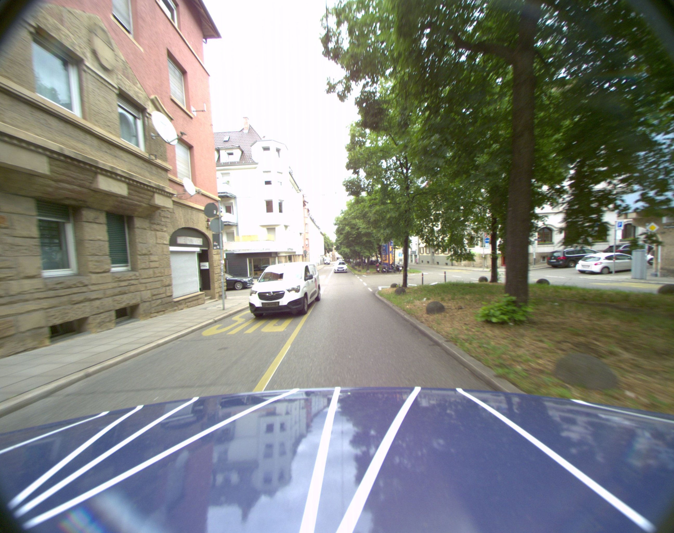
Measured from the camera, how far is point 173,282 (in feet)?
31.0

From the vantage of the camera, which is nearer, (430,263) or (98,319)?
(98,319)

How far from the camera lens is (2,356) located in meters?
4.45

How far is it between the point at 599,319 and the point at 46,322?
38.4 ft

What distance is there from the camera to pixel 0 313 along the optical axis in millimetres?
4444

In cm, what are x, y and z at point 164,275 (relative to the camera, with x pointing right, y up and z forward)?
(-636, -24, 865)

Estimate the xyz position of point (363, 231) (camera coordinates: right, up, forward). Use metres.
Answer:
(2.60, 3.95, 24.94)

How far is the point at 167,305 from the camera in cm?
872

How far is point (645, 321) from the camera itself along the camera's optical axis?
15.7ft

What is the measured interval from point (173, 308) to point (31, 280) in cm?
433

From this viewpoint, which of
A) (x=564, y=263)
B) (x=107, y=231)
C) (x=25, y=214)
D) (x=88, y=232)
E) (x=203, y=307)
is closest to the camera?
(x=25, y=214)

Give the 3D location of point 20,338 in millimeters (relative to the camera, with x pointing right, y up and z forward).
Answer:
(-6325, -1383, 4716)

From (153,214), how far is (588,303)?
13389 mm

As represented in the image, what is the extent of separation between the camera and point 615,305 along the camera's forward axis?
590 cm

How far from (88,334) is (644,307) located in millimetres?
13530

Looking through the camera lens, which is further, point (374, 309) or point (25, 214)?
point (374, 309)

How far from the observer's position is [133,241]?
24.3ft

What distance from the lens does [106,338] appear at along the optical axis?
20.2 ft

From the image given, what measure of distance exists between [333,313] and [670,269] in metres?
19.4

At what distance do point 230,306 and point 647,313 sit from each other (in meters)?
13.1

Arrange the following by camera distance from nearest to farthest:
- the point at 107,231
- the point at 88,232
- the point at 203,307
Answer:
the point at 88,232 → the point at 107,231 → the point at 203,307

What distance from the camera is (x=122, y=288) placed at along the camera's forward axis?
697 cm

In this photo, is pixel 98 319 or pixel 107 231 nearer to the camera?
pixel 98 319
